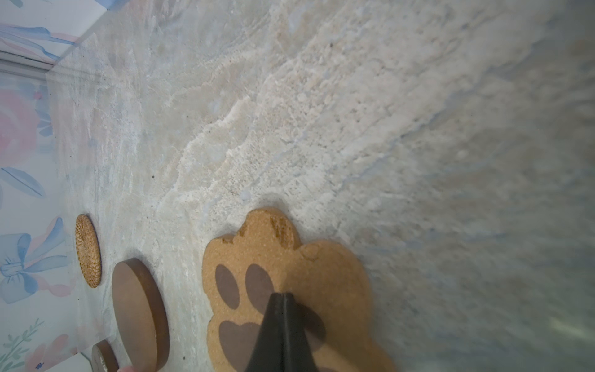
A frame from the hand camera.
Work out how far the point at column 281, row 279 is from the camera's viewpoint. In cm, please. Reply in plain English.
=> Seen from the camera, the point at column 281, row 279 lies at a depth of 9.8 cm.
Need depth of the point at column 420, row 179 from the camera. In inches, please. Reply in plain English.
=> The camera is separated from the point at column 420, row 179 by 2.7 in.
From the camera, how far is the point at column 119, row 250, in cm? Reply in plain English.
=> From the lens, the point at column 119, row 250 is about 24.8 cm away.
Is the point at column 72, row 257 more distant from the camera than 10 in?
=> yes
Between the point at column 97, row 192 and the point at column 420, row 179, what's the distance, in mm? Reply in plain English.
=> The estimated distance from the point at column 420, row 179 to the point at column 97, row 192 is 358 mm.
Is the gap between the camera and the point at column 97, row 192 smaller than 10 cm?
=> no
